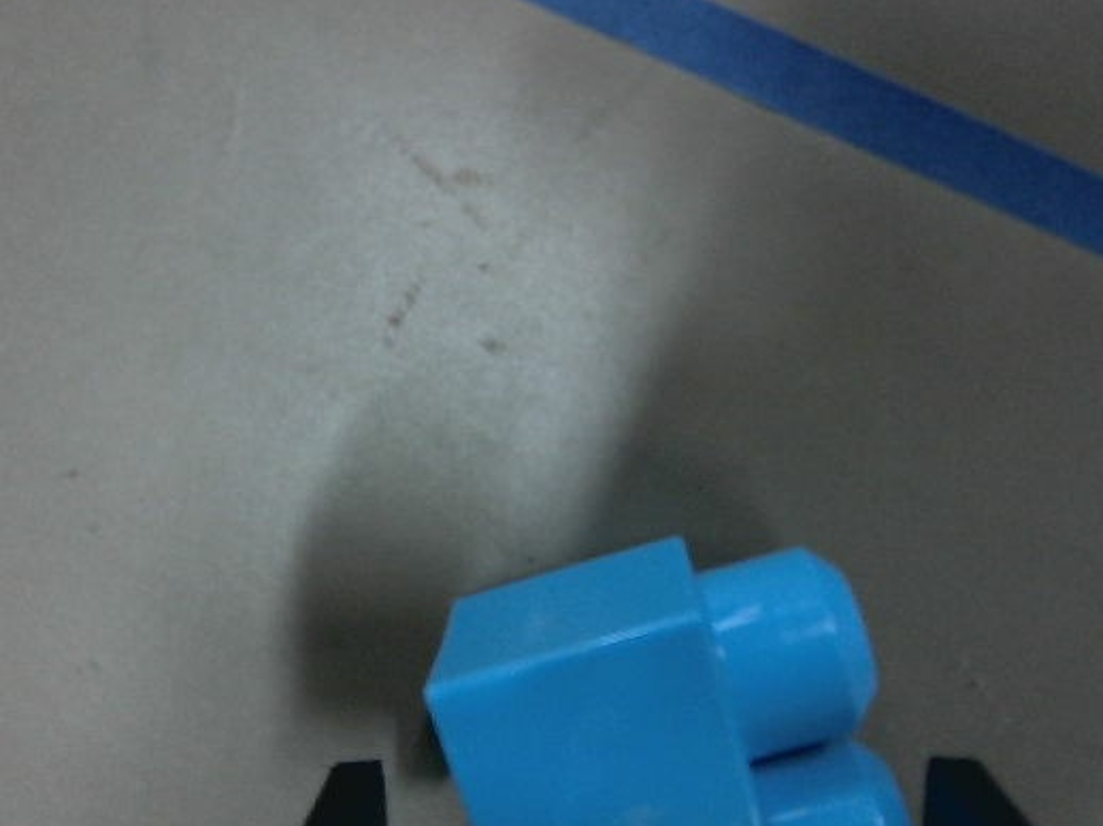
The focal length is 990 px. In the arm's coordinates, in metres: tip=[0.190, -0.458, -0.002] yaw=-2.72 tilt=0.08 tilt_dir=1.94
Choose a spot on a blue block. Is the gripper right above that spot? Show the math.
Blue block: at (644, 716)
Going straight down, the gripper lands at: (661, 781)
Error right in the image ≈ -0.004 m
Error up in the image ≈ 0.027 m
Image right, in the arm's axes = (cos(yaw), sin(yaw)) = (cos(-2.72), sin(-2.72)) = (-0.912, -0.409)
Image up, in the arm's axes = (-sin(yaw), cos(yaw)) = (0.409, -0.912)
Move = error right × image right + error up × image up = -0.004 × (-0.912, -0.409) + 0.027 × (0.409, -0.912) = (0.015, -0.023) m
Goal = tip + move = (0.190, -0.458) + (0.015, -0.023) = (0.205, -0.481) m
Distance to move = √(0.015² + (-0.023)²) = 0.027 m
Lined up (within 0.02 m)? 0.027 ≥ 0.02, so no
